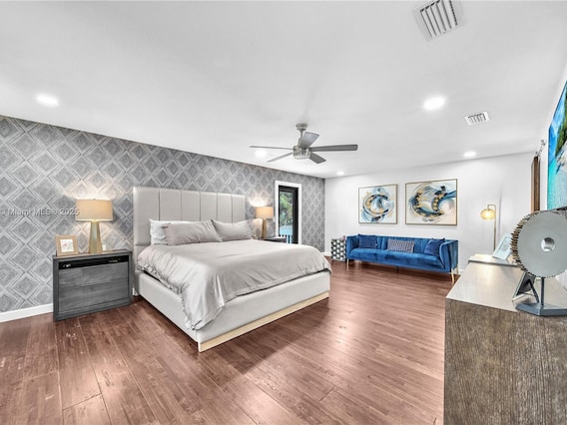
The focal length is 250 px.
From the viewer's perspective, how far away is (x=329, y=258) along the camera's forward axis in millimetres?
7226

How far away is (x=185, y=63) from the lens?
193 cm

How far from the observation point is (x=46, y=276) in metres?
3.11

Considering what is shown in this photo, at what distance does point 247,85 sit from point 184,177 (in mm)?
2746

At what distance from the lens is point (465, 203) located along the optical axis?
18.0ft

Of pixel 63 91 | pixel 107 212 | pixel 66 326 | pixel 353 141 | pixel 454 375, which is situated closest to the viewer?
pixel 454 375

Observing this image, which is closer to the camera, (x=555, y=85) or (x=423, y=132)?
(x=555, y=85)

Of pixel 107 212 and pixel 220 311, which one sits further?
pixel 107 212

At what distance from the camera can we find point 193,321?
7.47ft

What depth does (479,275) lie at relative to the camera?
163cm

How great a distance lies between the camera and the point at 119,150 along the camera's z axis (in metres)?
3.74

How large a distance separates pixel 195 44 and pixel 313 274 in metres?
2.93

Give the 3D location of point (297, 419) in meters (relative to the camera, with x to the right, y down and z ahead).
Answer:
(0.08, 1.26, 1.55)

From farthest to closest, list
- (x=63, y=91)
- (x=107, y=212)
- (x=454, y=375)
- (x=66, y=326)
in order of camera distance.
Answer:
(x=107, y=212) > (x=66, y=326) > (x=63, y=91) > (x=454, y=375)

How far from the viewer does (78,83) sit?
7.09 feet

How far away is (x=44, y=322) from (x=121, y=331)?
1.08 metres

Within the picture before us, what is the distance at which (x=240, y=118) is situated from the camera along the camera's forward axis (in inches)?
119

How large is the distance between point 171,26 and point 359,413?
2697 mm

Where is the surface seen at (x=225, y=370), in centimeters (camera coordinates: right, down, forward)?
(-48, 127, 201)

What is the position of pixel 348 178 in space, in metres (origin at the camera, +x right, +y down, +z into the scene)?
(1.81, -0.97, 7.26)

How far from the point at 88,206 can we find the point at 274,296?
261 centimetres

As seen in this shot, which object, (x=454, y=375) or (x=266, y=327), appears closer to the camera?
(x=454, y=375)

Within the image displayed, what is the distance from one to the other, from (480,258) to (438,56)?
169 centimetres
